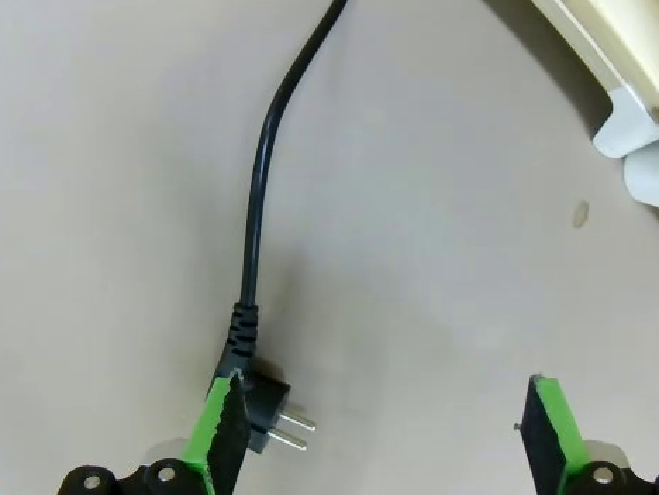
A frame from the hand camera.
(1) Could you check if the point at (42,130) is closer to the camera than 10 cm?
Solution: No
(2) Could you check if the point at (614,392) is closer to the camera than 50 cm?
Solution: Yes
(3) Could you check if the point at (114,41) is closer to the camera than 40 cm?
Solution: Yes
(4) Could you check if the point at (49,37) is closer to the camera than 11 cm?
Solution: No
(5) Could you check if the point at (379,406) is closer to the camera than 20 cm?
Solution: No
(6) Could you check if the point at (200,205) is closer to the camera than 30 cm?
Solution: Yes
